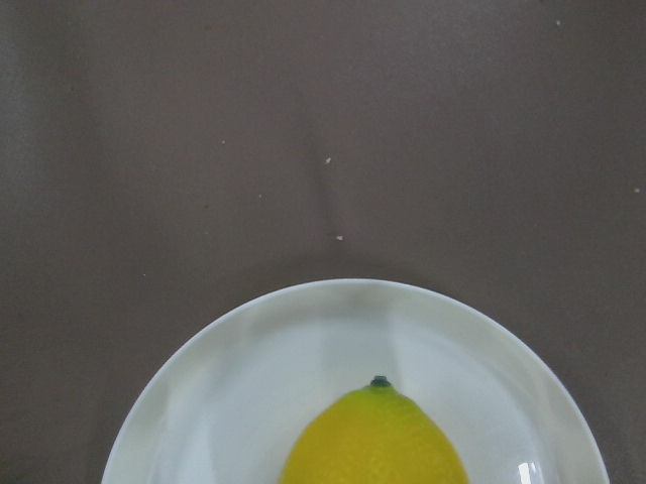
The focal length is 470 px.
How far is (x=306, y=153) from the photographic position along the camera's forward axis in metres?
0.20

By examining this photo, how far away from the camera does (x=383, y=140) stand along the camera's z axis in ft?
0.65

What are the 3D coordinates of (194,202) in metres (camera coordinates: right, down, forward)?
(-0.054, -0.018, 0.197)

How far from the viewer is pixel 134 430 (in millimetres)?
174

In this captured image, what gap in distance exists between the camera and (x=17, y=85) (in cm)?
20.3

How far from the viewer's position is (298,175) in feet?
0.65

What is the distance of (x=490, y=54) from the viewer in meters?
0.20

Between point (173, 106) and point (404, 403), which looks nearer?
point (404, 403)

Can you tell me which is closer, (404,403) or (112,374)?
(404,403)

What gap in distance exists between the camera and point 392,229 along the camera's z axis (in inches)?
7.65

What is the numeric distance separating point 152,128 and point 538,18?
6.78 inches

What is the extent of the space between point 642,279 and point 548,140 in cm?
6.9

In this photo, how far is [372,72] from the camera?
20.1cm

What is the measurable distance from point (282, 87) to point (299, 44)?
2.0 centimetres

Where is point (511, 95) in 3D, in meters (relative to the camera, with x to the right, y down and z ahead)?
(0.080, -0.063, 0.198)

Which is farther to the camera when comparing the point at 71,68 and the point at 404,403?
the point at 71,68

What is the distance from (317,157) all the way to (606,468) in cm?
16.9

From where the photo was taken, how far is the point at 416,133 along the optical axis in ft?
0.65

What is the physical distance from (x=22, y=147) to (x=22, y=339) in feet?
0.27

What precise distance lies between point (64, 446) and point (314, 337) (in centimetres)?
11.2

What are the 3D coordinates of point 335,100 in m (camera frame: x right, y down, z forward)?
(0.005, -0.061, 0.200)
